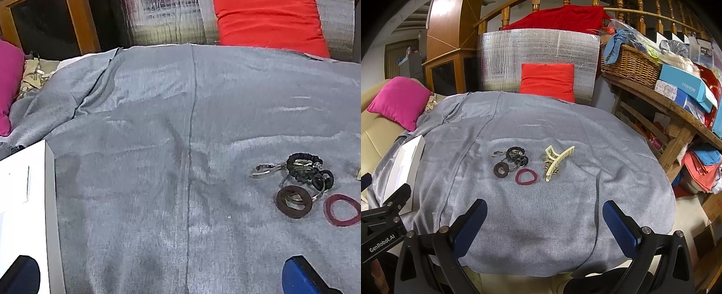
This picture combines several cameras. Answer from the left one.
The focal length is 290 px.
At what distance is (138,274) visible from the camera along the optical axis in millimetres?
288

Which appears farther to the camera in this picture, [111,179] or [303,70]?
[303,70]

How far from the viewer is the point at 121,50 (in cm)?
86.2

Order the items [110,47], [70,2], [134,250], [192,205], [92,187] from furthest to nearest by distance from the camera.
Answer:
[110,47] → [70,2] → [92,187] → [192,205] → [134,250]

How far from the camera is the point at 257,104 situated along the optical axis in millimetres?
598

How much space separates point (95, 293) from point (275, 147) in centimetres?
34.6

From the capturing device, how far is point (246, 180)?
0.40m

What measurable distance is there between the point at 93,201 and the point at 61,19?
2.844 ft

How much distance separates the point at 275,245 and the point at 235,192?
0.337 ft

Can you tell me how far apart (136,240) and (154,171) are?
13.4 cm

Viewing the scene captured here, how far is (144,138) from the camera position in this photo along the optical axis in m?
0.53

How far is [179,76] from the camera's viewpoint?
737 mm

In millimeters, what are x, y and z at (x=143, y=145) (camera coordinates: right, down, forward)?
(-66, -2, 506)

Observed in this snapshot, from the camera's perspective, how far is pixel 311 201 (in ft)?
1.07

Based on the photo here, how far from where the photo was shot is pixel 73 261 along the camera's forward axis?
31.5 centimetres

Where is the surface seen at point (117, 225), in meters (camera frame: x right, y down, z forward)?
(-0.081, 0.101, 0.355)

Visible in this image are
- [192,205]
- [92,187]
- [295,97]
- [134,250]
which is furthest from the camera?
[295,97]

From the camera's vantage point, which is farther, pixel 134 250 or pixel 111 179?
pixel 111 179

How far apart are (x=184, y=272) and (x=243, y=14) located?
0.94 m

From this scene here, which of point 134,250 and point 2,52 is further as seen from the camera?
point 2,52

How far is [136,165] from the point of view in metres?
0.46

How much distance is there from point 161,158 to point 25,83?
0.55m

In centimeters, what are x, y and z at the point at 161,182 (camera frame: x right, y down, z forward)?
(-2.7, 5.0, 40.7)
